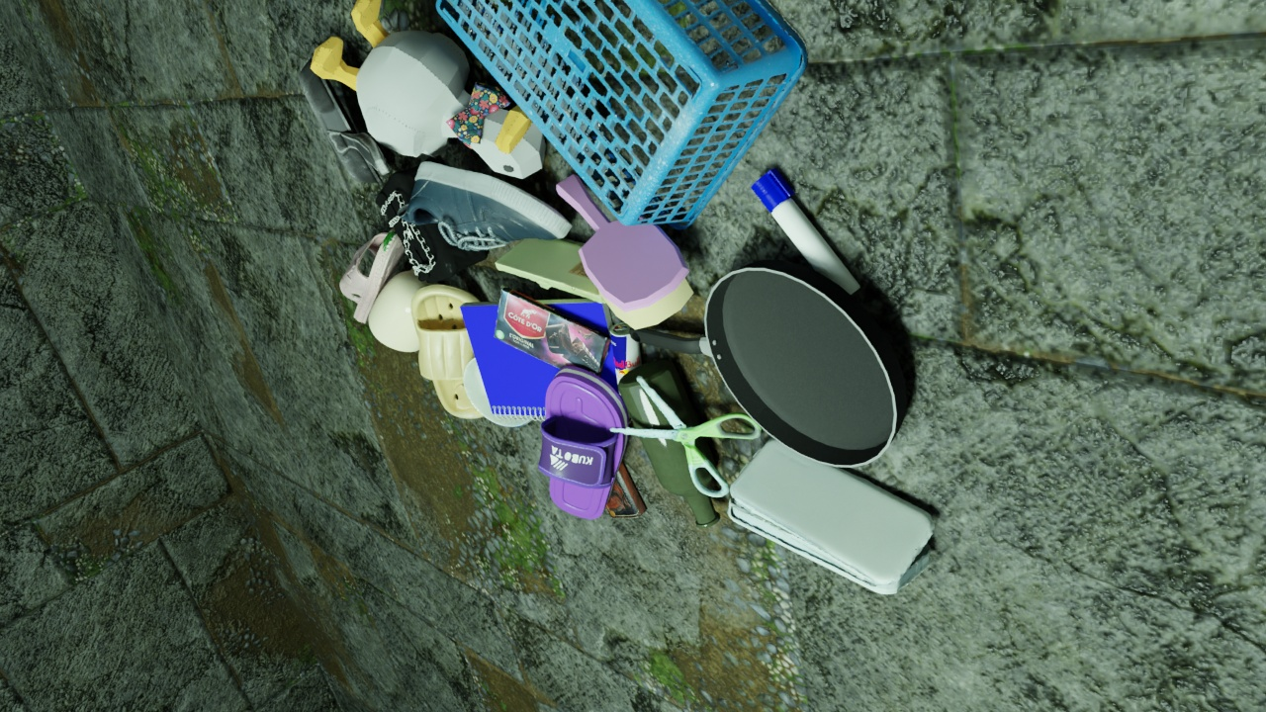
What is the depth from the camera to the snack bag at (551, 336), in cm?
112.2
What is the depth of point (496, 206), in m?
1.04
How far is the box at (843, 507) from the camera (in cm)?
94.0
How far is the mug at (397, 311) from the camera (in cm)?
135.2
